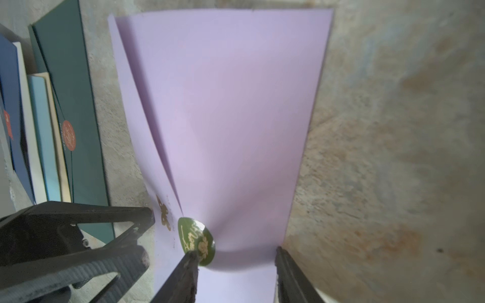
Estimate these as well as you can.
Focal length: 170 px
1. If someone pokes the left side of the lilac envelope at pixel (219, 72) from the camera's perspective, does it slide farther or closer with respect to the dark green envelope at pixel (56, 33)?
Farther
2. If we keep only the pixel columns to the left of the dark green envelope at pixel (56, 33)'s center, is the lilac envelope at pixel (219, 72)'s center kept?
No
